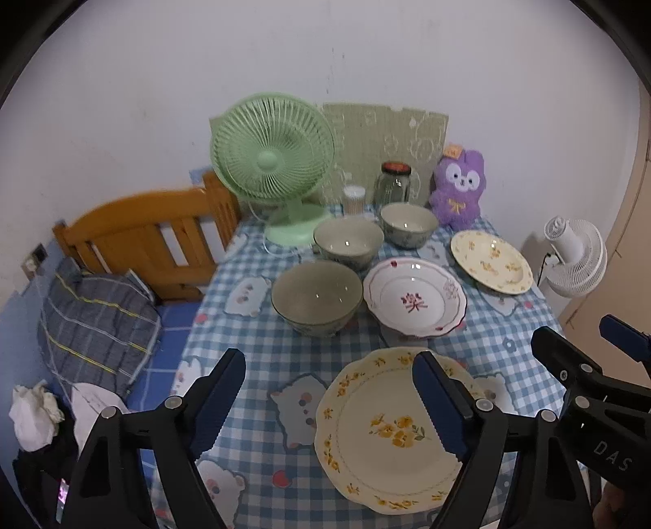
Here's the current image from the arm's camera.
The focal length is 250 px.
How far is point [397, 317] from where the picture was taken (centimeters)? Just the number.
=> 38.6
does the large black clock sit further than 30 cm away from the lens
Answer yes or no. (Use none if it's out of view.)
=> none
Estimate the camera's range to the purple plush. Answer in centimeters. Just the number. (Use none if it's out of view.)
=> 51.9
How far does the camera sit from the blue checked tablecloth at [261, 346] (centimeters)? Just the number. (Use none if it's out of view.)
=> 36.3
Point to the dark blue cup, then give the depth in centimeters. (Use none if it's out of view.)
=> none
